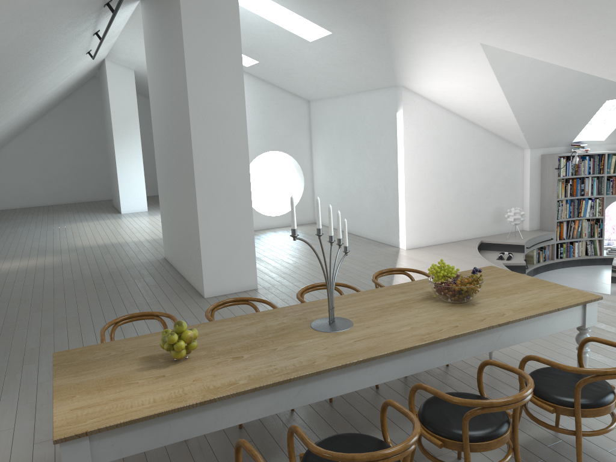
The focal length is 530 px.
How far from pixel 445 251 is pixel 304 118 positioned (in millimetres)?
4486

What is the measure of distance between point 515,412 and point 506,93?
5.50 metres

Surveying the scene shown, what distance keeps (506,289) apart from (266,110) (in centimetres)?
791

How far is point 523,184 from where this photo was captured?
9652 mm

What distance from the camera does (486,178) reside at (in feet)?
30.4

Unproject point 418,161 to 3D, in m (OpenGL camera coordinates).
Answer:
(1.78, 0.86, -8.60)

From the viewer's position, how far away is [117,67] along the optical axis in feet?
46.5

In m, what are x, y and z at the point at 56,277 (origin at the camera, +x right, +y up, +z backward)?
(-3.81, -0.94, -8.07)

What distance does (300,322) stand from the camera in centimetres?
337

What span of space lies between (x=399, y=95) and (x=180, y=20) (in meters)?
3.68

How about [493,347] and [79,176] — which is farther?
[79,176]

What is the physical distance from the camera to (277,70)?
9.77 meters

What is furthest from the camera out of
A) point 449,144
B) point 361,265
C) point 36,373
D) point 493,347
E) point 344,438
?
point 449,144

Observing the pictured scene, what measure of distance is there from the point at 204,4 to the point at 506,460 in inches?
219

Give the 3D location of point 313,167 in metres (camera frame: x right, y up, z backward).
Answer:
(0.12, 1.02, -11.46)

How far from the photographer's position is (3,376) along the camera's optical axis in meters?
4.68

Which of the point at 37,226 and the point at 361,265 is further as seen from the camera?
the point at 37,226

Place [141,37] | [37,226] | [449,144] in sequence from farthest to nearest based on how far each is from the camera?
[37,226]
[141,37]
[449,144]

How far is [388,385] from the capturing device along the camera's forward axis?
13.6 feet

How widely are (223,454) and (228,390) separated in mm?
1098

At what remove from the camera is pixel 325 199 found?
11.1 meters

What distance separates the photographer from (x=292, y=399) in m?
2.68
